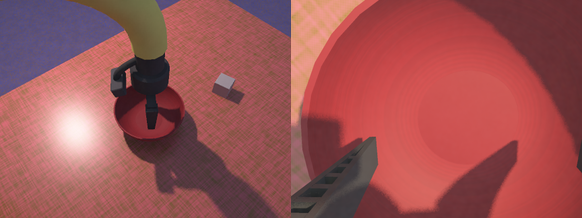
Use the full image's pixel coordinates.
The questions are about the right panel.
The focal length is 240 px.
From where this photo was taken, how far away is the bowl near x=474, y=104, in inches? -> Around 6.3in
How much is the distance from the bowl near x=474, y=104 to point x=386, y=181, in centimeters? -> Around 7.7cm
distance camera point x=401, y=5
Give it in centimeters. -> Around 11.1cm
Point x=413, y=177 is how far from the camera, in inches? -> Around 6.7in
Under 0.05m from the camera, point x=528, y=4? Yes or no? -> No
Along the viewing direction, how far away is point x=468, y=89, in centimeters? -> Around 15.7cm
